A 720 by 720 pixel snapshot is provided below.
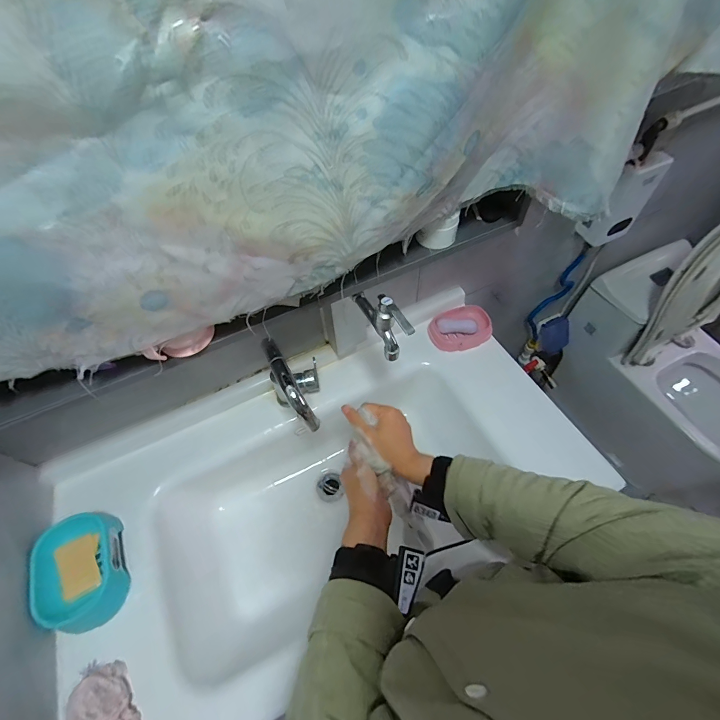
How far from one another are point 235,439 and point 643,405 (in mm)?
1247

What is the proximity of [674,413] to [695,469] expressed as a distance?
0.37 m

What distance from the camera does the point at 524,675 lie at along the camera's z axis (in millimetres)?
264

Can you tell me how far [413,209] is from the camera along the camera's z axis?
1.348 ft

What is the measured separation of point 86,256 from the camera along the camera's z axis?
0.30 meters

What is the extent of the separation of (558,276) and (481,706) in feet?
3.54

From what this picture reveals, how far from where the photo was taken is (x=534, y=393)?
2.415ft

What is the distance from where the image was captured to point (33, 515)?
1.991 ft

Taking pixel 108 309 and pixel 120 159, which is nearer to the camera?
pixel 120 159

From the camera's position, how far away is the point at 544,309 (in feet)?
3.94

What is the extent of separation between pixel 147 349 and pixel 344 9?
35.2 centimetres

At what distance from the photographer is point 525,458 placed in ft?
2.25

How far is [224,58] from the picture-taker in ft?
0.83

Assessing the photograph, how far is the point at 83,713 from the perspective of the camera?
476 millimetres

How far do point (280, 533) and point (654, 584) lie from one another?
63.5 cm

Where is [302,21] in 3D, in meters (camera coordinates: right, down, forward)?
(-0.041, -0.241, 0.263)

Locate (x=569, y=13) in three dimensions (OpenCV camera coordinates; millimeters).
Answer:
(192, -318, 339)

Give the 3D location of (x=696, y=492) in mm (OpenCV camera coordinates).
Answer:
(1278, 503, 1406)

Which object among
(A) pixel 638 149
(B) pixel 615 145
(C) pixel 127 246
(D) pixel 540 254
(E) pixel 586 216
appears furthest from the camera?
(D) pixel 540 254

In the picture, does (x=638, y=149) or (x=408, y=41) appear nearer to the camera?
(x=408, y=41)

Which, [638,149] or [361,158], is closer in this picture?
[361,158]

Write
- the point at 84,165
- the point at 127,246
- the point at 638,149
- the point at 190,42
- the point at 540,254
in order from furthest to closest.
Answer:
1. the point at 540,254
2. the point at 638,149
3. the point at 127,246
4. the point at 84,165
5. the point at 190,42

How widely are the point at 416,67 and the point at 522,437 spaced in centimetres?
61.8
